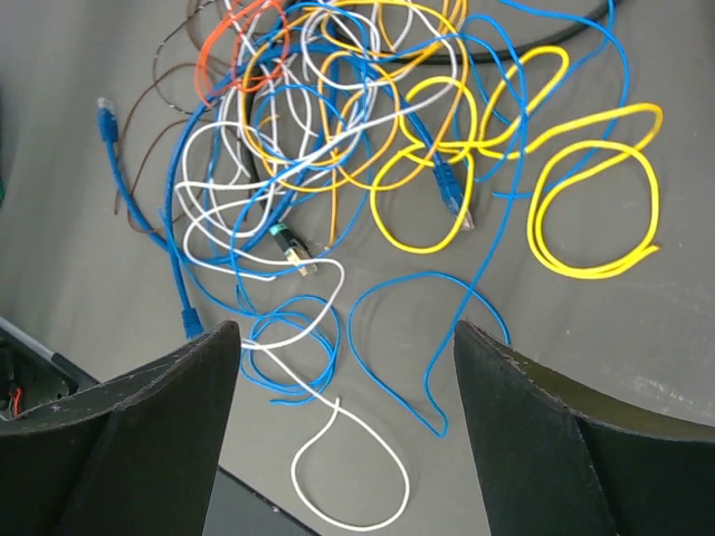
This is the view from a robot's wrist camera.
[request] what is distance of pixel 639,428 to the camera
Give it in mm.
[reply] 64 millimeters
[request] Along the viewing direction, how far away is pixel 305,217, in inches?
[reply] 12.6 inches
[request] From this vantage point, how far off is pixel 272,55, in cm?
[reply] 31.9 centimeters
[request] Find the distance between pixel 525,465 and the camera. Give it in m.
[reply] 0.088 meters
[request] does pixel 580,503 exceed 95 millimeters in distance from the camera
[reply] No
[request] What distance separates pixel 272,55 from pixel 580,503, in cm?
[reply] 33.3 centimeters
